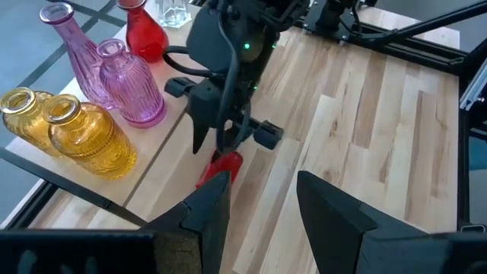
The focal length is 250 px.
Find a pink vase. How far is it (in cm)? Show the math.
Pixel: (125, 75)
Endpoints: (104, 41), (155, 123)
Size in the image = √((155 - 104)² + (123 - 41)²) = 97 px
Actual size ≈ 12.6 cm
Distance = focal length × actual size / size in the image = 250 × 12.6 / 97 = 32.5 cm
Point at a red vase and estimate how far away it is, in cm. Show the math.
Pixel: (148, 40)
Endpoints: (126, 33), (158, 25)
Size in the image = √((158 - 126)² + (33 - 25)²) = 33 px
Actual size ≈ 5.1 cm
Distance = focal length × actual size / size in the image = 250 × 5.1 / 33 = 38.6 cm
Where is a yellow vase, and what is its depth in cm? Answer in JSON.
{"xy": [88, 138], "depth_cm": 25.3}
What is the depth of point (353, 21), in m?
0.67
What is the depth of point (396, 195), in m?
0.48
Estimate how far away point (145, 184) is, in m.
0.47
